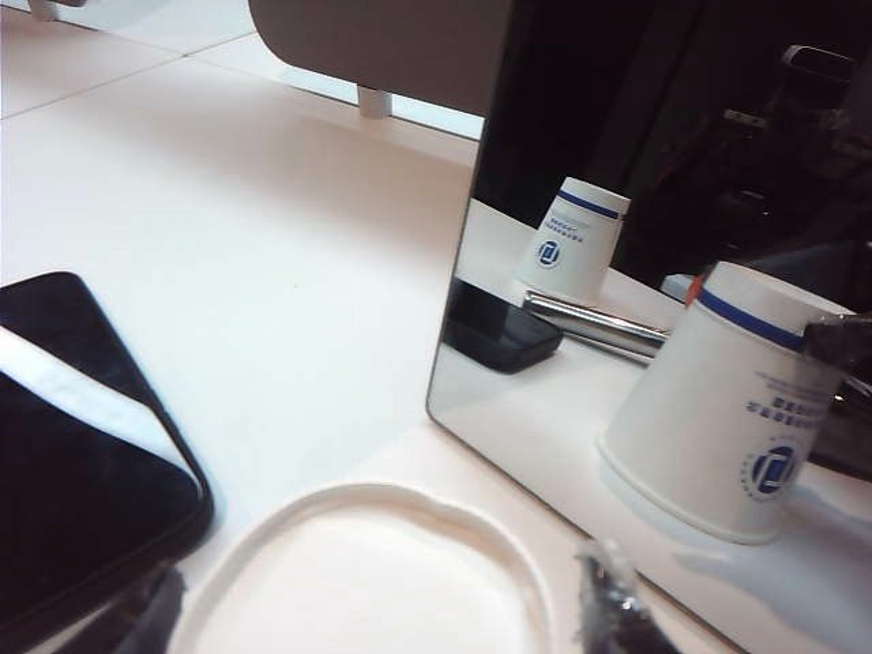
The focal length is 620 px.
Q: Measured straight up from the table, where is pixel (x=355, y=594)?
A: about 8.5 centimeters
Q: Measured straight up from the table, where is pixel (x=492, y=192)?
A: about 8.5 centimeters
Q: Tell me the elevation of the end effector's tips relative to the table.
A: about 8.6 centimeters
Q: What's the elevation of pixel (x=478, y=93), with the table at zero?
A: about 3.7 centimeters
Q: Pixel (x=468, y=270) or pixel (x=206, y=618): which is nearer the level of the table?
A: pixel (x=468, y=270)
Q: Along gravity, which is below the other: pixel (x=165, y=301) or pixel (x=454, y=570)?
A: pixel (x=165, y=301)
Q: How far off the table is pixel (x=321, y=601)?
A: about 8.5 centimeters
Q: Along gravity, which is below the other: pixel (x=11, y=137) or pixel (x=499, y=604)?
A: pixel (x=11, y=137)
